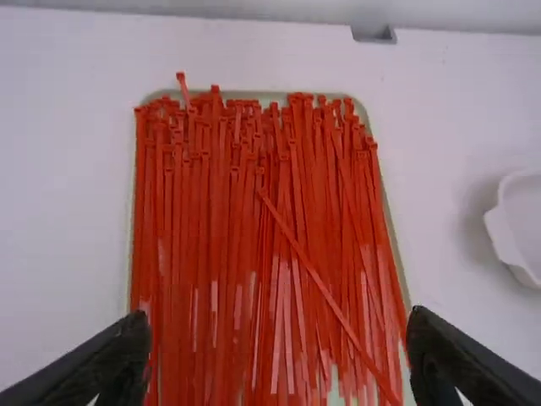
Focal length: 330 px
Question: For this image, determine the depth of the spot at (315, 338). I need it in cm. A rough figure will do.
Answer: 30

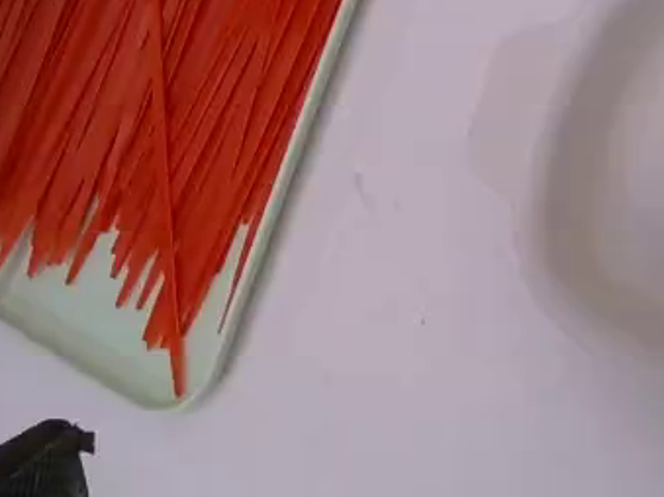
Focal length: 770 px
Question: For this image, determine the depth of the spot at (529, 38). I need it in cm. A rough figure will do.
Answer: 30

